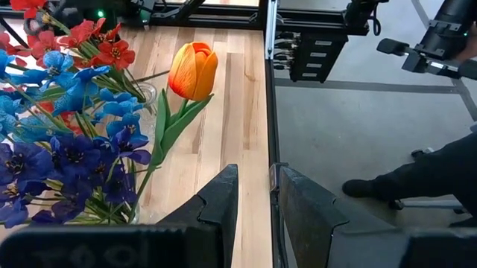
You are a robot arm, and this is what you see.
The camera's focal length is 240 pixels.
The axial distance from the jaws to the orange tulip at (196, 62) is 0.081 m.
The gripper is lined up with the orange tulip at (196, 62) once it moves 0.041 m left and 0.046 m up.
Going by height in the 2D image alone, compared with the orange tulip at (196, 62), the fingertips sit lower.
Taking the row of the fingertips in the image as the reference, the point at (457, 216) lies below it.
